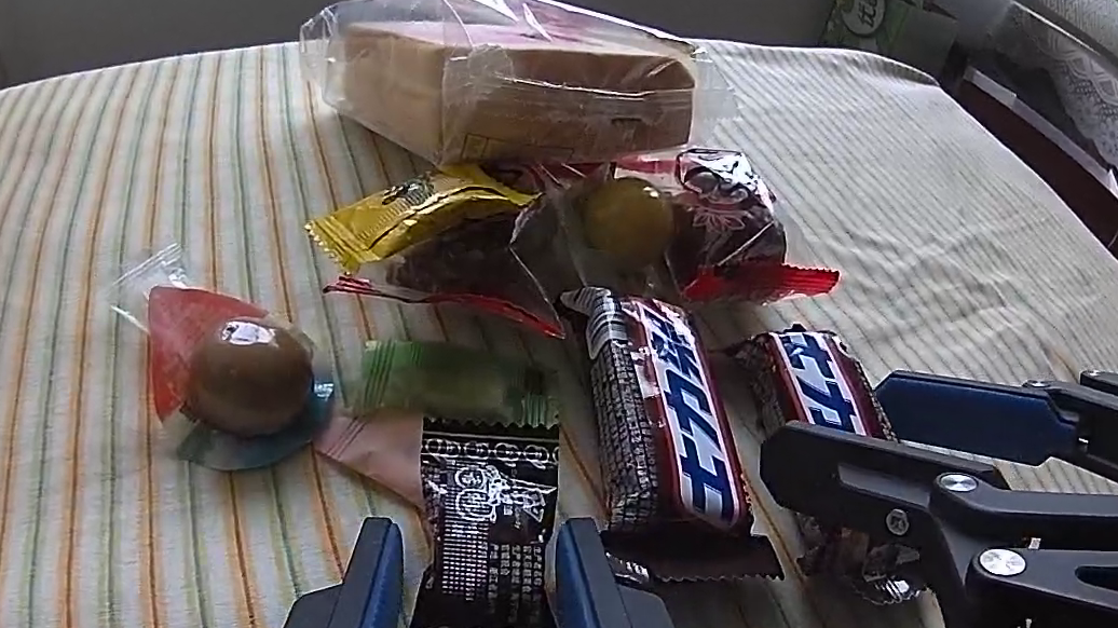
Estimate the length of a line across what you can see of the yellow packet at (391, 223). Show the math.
Actual size ~ 4.4 cm
Opposite edges: (321, 250), (501, 182)
Size in pixels = sqrt((501 - 321)**2 + (250 - 182)**2) = 192 px
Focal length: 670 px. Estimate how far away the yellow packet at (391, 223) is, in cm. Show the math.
Depth = focal length * actual size / size in pixels = 670 * 4.4 / 192 = 15.4 cm
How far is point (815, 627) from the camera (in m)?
0.125
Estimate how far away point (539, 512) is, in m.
0.126
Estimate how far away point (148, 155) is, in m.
0.204
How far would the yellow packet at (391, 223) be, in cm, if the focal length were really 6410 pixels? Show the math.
Depth = focal length * actual size / size in pixels = 6410 * 4.4 / 192 = 146.9 cm
